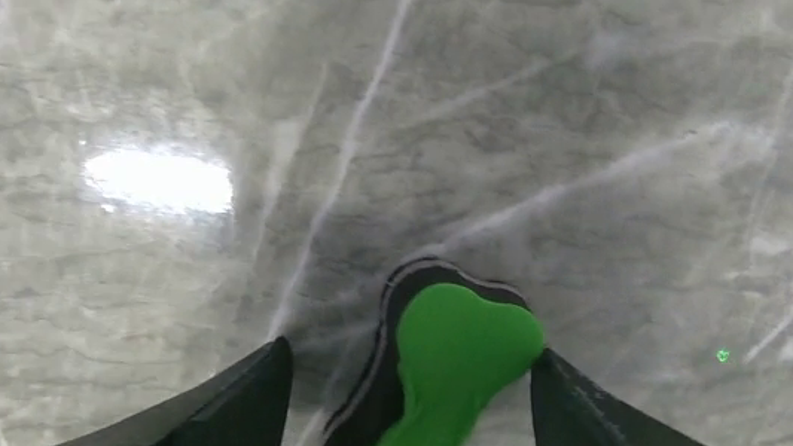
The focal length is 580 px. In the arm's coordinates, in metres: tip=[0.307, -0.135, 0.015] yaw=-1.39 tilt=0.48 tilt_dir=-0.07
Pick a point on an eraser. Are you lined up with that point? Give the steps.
Eraser: at (429, 376)
Going straight down, the gripper lands at: (410, 358)
Offset right in the picture: about 0.003 m
Offset up in the picture: about 0.004 m
Picture right, in the arm's axes = (cos(yaw), sin(yaw)) = (cos(-1.39), sin(-1.39)) = (0.180, -0.984)
Picture up, in the arm's axes = (-sin(yaw), cos(yaw)) = (0.984, 0.180)
Move = offset right * picture right + offset up * picture up = 0.003 * (0.180, -0.984) + 0.004 * (0.984, 0.180) = (0.004, -0.002) m
Goal = tip + move = (0.307, -0.135) + (0.004, -0.002) = (0.311, -0.137) m
Length of the move = sqrt(0.004^2 + (-0.002)^2) = 0.004 m
Lined up (within 0.02 m)? 0.004 < 0.02, so yes
